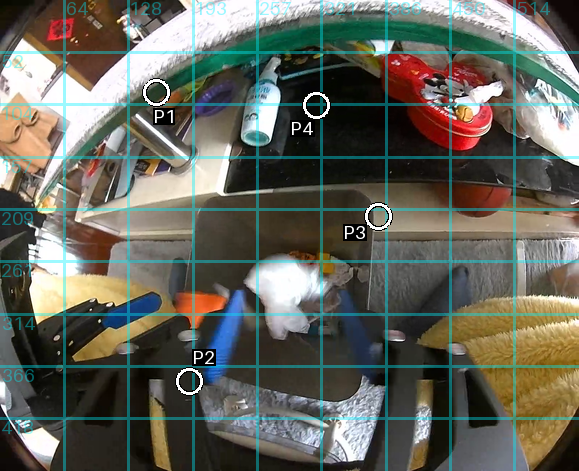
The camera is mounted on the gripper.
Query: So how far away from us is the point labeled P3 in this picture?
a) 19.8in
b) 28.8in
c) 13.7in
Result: c
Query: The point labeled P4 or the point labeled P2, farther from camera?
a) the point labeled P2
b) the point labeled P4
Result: b
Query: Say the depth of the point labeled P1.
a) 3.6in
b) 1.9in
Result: a
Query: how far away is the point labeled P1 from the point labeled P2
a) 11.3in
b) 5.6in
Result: b
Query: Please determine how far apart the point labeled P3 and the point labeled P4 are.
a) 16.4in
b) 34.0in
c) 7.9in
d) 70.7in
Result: c
